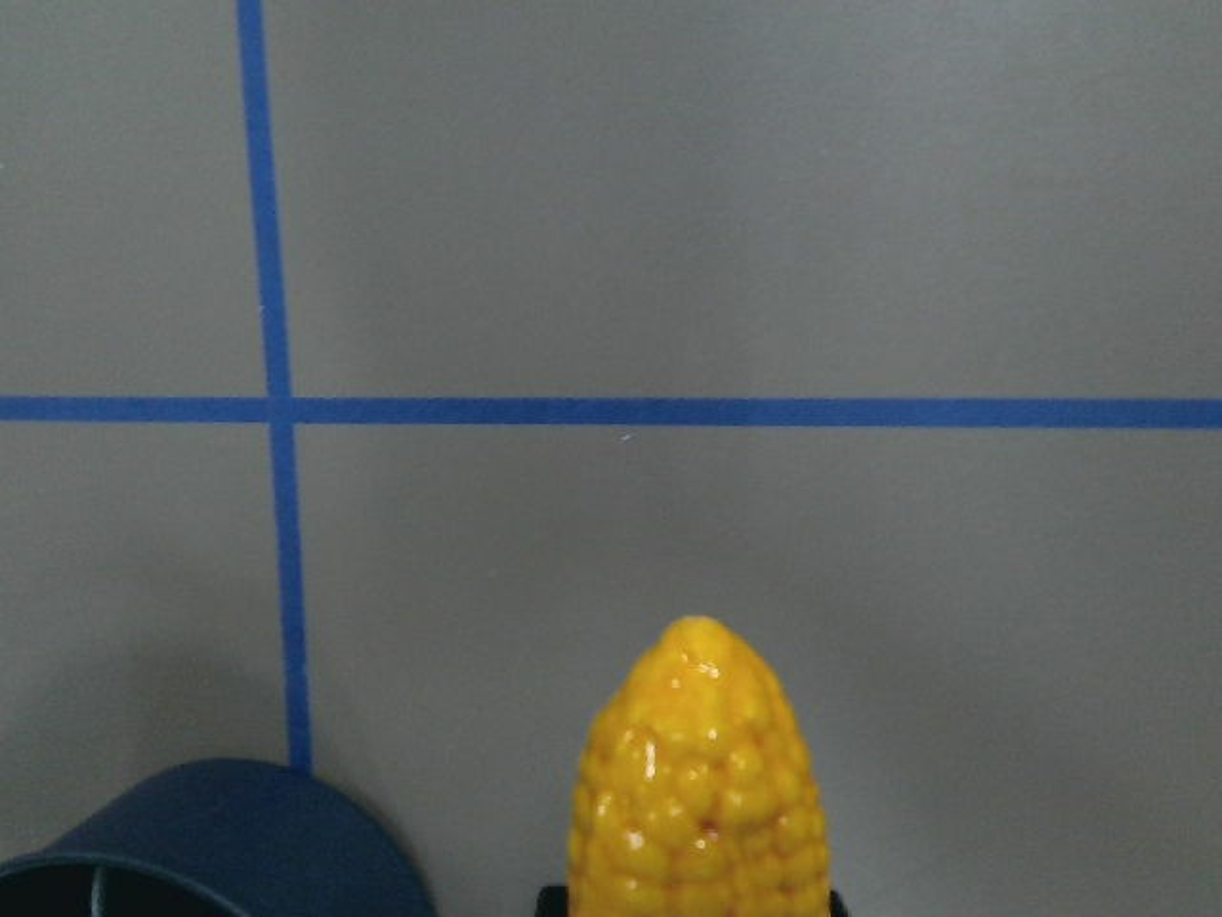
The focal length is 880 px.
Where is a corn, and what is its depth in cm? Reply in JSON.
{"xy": [701, 782], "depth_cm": 14.4}
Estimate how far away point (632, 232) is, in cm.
30.2
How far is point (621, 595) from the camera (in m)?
0.315
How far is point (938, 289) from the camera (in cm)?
29.0
